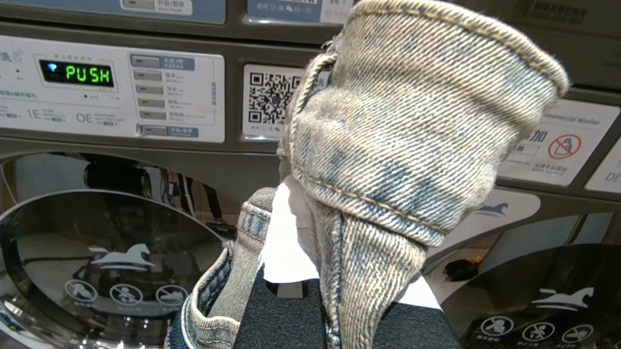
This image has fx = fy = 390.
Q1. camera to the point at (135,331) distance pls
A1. 682 millimetres

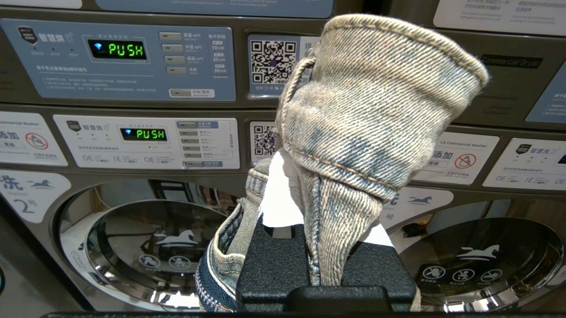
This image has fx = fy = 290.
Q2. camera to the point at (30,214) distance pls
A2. 584 millimetres

